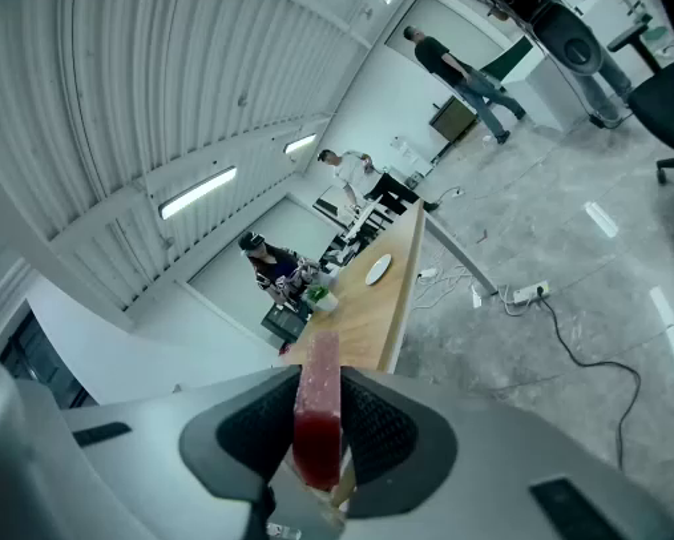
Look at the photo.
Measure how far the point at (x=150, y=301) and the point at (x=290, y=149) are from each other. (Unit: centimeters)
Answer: 365.9 centimeters.
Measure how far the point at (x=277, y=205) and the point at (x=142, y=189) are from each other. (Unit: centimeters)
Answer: 360.7 centimeters.
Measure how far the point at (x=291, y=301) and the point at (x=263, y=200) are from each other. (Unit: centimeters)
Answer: 378.8 centimeters.
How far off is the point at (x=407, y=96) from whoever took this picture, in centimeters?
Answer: 334.9 centimeters.
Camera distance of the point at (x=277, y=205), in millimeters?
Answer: 4856 millimeters.
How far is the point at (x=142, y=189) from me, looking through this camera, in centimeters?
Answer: 136.9 centimeters.
